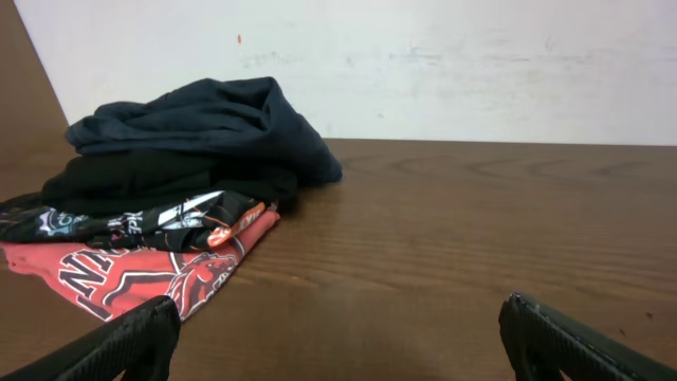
[request] Say whether the arm needs to shift left or right to align with the printed garment at pixel (107, 279).
[reply] left
[request] Relative to where the hand is now, is the navy garment at pixel (231, 118) left or right?
[reply] left
[request] Is the printed garment at pixel (107, 279) beyond where the jaws end up after a 20 cm advance along their pointing direction? (yes/no)
[reply] no
